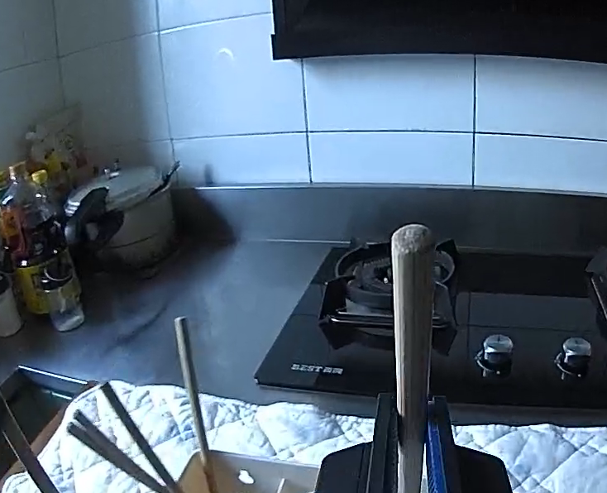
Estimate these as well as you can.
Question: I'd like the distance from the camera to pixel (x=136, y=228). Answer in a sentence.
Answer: The distance between the lens and pixel (x=136, y=228) is 1000 millimeters.

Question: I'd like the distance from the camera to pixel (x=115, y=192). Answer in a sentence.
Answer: The distance between the lens and pixel (x=115, y=192) is 968 millimeters.

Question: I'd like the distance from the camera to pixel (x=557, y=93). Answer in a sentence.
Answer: The distance between the lens and pixel (x=557, y=93) is 817 millimeters.

